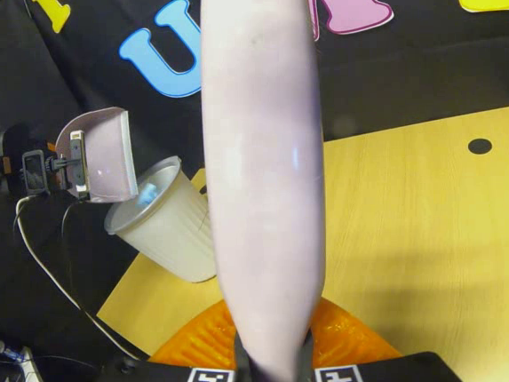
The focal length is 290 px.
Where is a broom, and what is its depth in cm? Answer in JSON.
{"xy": [263, 169], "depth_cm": 7.9}
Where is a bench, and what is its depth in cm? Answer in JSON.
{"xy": [449, 249], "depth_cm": 34.2}
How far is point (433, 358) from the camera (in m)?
0.06
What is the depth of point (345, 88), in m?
0.62
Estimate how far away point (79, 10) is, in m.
0.62
